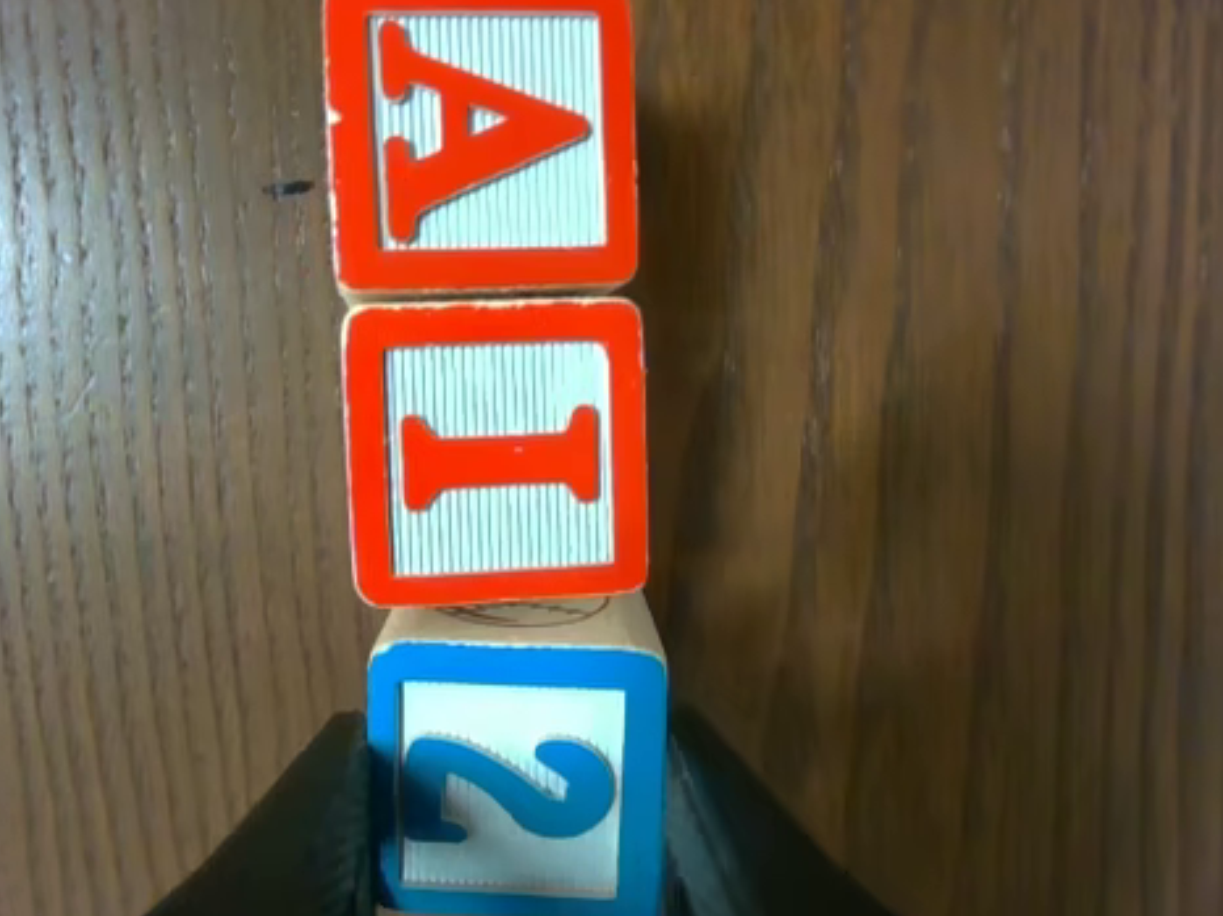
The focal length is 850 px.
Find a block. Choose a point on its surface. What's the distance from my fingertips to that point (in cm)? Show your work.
Where the fingertips would meet: at (499, 776), depth ≈ 9.5 cm
Block: at (476, 145), depth ≈ 7.8 cm
Ahead = object depth - fingertip depth = 7.8 - 9.5 = -1.7 cm
Right of the fingertips ≈ -0.2 cm
Down from the fingertips ≈ -6.4 cm
Distance = √(ahead² + right² + down²) = √((-1.7)² + (-0.2)² + (-6.4)²) = 6.6 cm
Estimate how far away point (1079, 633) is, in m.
0.123
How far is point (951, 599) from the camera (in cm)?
12.0
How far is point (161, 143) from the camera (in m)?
0.104
